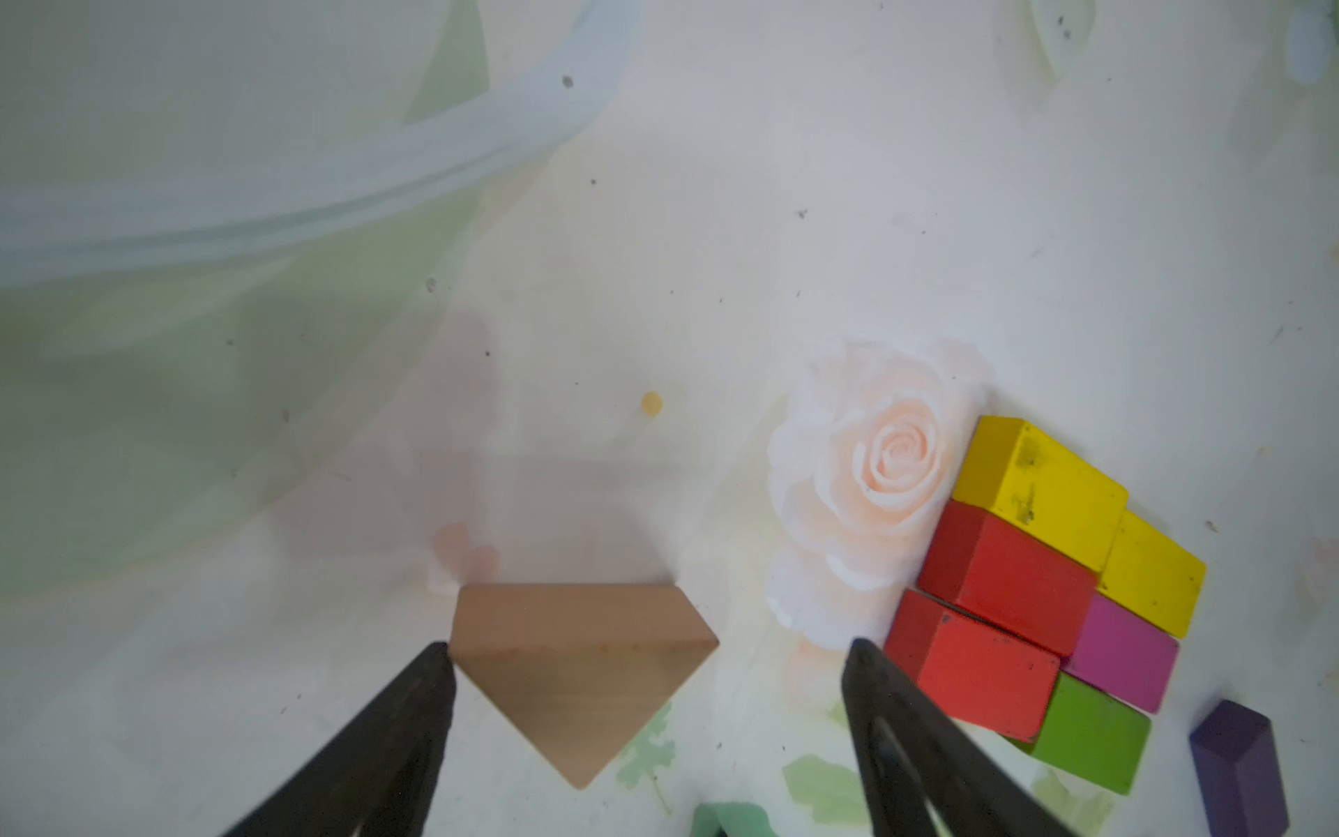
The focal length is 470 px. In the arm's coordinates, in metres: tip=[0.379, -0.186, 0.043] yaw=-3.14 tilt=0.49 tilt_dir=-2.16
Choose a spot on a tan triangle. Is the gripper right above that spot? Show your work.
Tan triangle: at (580, 673)
Spot straight below the gripper: (647, 653)
Offset right in the image: about -0.014 m
Offset up in the image: about -0.002 m
Image right, in the arm's axes = (cos(yaw), sin(yaw)) = (cos(-3.14), sin(-3.14)) = (-1.000, -0.002)
Image up, in the arm's axes = (-sin(yaw), cos(yaw)) = (0.002, -1.000)
Move = offset right * image right + offset up * image up = -0.014 * (-1.000, -0.002) + (-0.002) * (0.002, -1.000) = (0.014, 0.002) m
Target = tip + move = (0.379, -0.186) + (0.014, 0.002) = (0.393, -0.184) m
Distance to move = sqrt(0.014^2 + 0.002^2) = 0.014 m
Lined up (within 0.02 m)? 0.014 < 0.02, so yes
